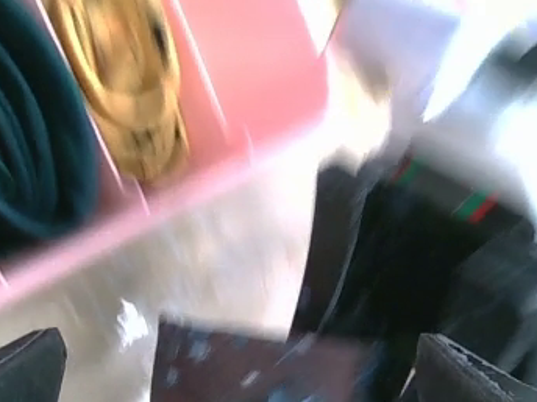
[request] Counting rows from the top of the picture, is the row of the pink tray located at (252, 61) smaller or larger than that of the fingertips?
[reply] smaller
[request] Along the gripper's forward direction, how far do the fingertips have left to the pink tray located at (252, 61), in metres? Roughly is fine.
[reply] 0.19
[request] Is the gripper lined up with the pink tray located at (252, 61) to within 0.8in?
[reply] no
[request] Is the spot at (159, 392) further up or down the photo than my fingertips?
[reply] down
